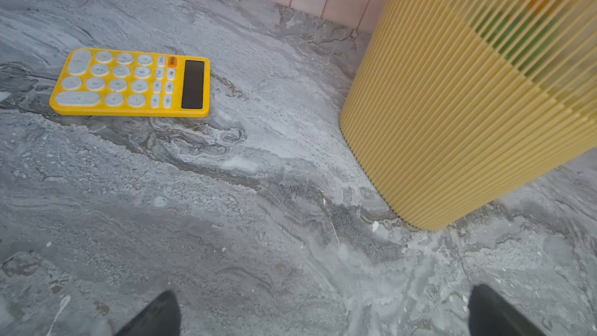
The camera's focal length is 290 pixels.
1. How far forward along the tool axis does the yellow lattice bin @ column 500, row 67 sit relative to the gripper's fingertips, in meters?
roughly 0.135m
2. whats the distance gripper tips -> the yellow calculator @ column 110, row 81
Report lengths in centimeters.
roughly 31.9cm
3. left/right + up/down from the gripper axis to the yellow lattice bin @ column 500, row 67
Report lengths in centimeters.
11.9cm right / 3.6cm up
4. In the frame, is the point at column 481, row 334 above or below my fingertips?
below
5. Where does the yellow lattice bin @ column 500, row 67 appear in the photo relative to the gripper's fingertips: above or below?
above
